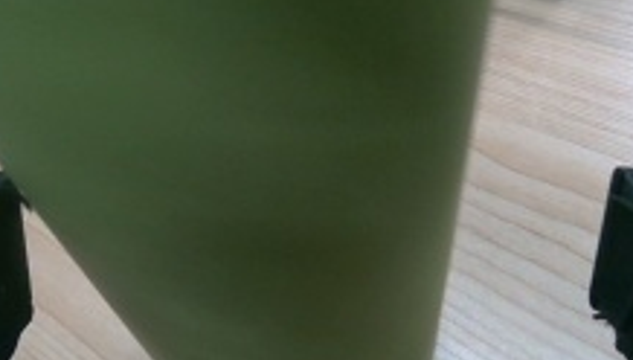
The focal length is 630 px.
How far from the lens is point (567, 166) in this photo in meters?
0.21

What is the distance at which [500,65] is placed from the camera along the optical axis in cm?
24.3

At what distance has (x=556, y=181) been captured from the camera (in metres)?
0.21

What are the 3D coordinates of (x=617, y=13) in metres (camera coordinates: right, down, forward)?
(0.116, -0.065, 0.253)

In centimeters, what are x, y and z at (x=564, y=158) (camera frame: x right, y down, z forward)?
(8.1, -0.7, 21.5)

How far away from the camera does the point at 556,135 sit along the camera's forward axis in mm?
221

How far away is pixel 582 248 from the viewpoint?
7.69 inches

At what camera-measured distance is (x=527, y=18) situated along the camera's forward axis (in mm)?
256

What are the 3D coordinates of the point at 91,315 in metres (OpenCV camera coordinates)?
(-0.071, 0.043, 0.195)

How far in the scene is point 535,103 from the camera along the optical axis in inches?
9.06

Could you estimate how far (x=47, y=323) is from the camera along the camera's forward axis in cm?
19.3

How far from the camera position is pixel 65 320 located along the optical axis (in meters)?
0.19
